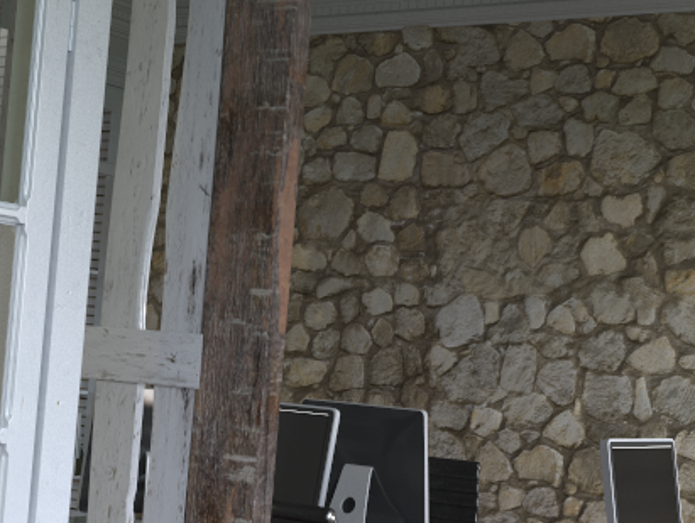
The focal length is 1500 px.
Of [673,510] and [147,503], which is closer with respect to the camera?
[147,503]

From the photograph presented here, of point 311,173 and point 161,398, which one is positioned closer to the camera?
point 161,398

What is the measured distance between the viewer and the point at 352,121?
6531 millimetres

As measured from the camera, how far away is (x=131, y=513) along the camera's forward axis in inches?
131

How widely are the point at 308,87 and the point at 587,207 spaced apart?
145 centimetres

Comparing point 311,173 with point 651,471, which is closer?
point 651,471

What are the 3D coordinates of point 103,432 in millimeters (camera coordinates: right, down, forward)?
(-553, 388, 3369)

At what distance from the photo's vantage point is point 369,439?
499 centimetres

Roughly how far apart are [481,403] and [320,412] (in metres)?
1.76

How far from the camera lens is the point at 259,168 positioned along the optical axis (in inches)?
126

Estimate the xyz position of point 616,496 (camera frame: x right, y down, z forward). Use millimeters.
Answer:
(680, 596, 3802)

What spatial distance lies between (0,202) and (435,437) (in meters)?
3.54

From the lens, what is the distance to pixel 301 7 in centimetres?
321

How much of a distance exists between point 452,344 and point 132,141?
2975 mm

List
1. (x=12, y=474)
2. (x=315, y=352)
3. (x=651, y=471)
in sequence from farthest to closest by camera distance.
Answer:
1. (x=315, y=352)
2. (x=651, y=471)
3. (x=12, y=474)

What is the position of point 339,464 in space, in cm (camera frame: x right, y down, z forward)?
(-3, 69, 506)

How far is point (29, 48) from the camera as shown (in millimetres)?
2932

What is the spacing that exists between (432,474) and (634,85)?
169 centimetres

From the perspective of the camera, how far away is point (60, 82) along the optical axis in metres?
2.99

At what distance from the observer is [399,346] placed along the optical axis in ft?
20.7

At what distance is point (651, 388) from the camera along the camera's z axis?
570cm

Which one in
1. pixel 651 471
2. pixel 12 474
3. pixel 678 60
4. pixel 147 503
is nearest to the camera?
pixel 12 474

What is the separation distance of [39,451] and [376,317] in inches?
138
